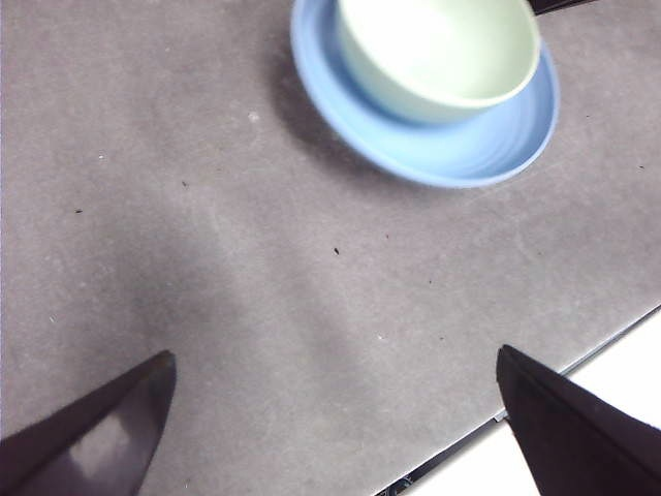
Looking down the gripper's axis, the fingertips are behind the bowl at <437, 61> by 328 mm.
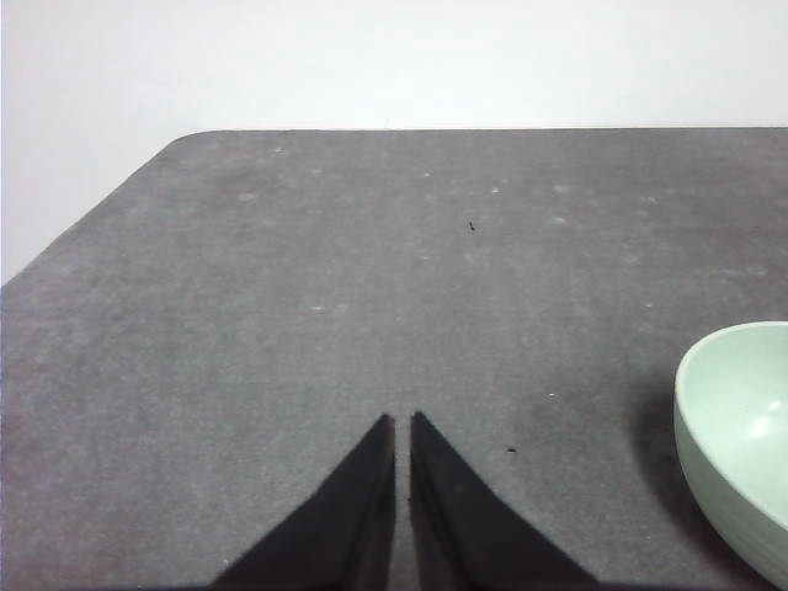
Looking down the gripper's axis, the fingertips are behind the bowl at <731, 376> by 125 mm.
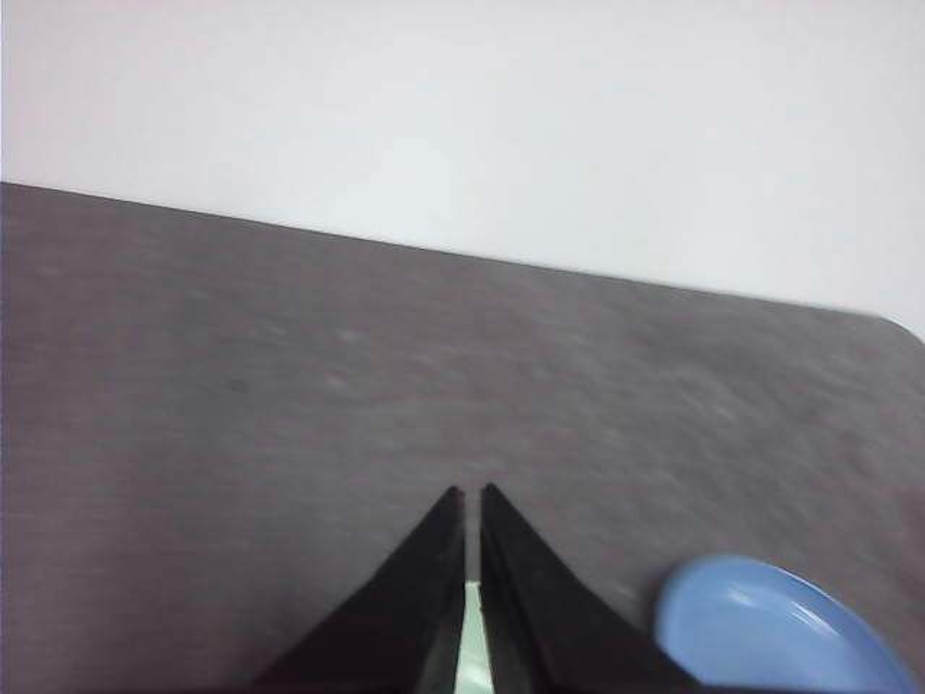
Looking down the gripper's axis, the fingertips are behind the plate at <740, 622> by 275 mm.
